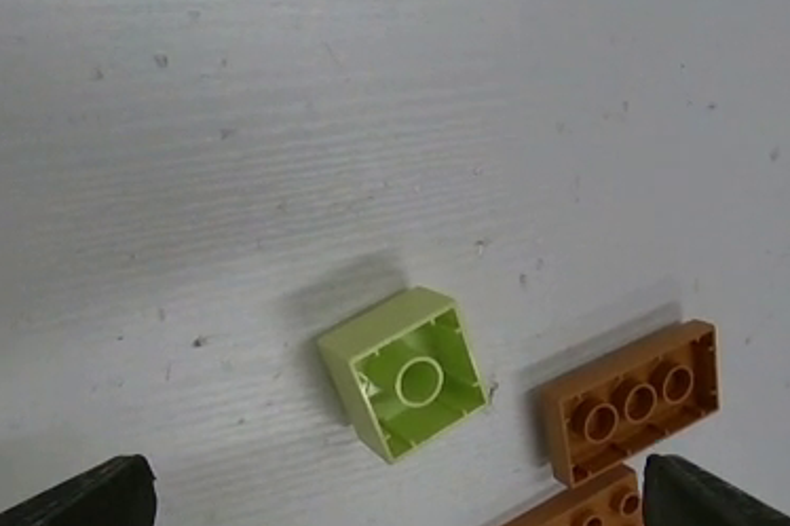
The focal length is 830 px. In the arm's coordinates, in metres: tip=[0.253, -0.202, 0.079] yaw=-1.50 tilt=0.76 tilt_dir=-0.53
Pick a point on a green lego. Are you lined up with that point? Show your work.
Green lego: pixel (402, 362)
Spot straight below the gripper: (269, 380)
Offset right in the image ≈ 0.027 m
Offset up in the image ≈ 0.006 m
Image right, in the arm's axes = (cos(yaw), sin(yaw)) = (cos(-1.50), sin(-1.50)) = (0.071, -0.997)
Image up, in the arm's axes = (-sin(yaw), cos(yaw)) = (0.997, 0.071)
Move = offset right · image right + offset up · image up = 0.027 · (0.071, -0.997) + 0.006 · (0.997, 0.071) = (0.008, -0.026) m
Target = tip + move = (0.253, -0.202) + (0.008, -0.026) = (0.261, -0.228) m
Length of the move = √(0.008² + (-0.026)²) = 0.027 m
Lined up (within 0.02 m)? 0.027 ≥ 0.02, so no
